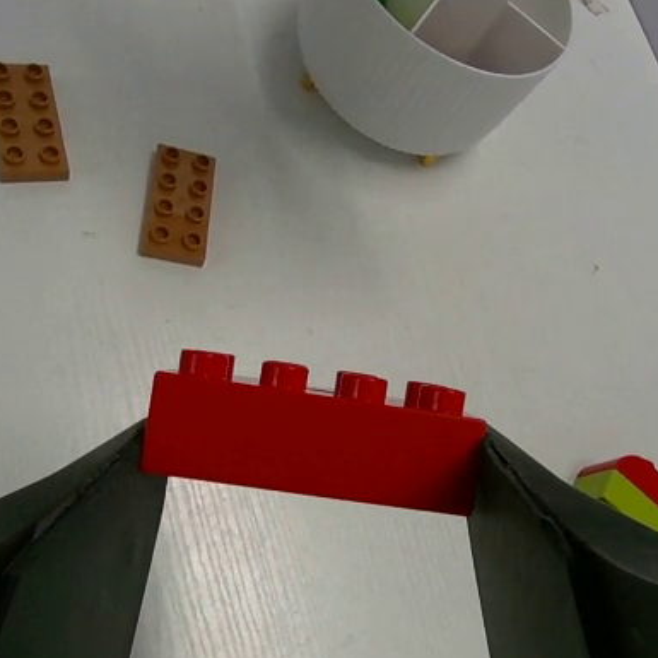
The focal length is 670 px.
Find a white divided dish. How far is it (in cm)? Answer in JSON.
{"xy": [424, 70], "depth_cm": 34.5}
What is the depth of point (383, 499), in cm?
12.9
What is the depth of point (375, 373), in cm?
37.0
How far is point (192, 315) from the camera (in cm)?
34.0
